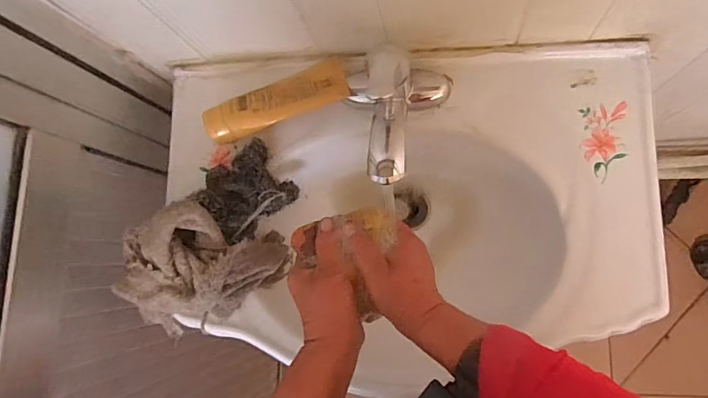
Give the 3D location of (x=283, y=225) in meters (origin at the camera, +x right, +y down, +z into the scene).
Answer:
(-0.093, 0.035, 0.631)

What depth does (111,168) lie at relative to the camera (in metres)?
0.605

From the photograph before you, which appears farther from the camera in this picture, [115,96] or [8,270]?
[115,96]

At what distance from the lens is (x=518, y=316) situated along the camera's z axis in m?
0.534

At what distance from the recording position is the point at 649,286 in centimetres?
48.0

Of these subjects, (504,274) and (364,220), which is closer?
(364,220)

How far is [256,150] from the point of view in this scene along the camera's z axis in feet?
1.899

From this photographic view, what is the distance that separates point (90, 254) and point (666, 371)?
1372mm

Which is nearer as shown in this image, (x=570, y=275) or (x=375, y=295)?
(x=375, y=295)

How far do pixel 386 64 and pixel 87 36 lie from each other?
34.7 centimetres

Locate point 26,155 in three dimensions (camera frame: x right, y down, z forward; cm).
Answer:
(-32.5, -4.4, 49.4)

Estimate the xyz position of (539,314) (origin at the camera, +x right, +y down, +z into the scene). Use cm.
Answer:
(21.6, 13.4, 51.2)

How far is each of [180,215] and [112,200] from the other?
13.9 cm

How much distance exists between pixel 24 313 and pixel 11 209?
0.343 ft

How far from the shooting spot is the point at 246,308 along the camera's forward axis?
0.571 metres

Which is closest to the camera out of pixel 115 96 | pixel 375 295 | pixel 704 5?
pixel 375 295

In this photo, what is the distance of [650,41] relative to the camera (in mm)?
509

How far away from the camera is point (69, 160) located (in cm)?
54.5

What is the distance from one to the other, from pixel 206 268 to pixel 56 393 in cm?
20.6

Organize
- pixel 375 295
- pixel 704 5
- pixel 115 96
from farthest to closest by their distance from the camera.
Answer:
pixel 115 96 > pixel 704 5 > pixel 375 295

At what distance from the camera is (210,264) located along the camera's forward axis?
52.6cm

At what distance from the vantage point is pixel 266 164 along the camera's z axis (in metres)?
0.594

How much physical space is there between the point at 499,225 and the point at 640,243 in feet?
0.547
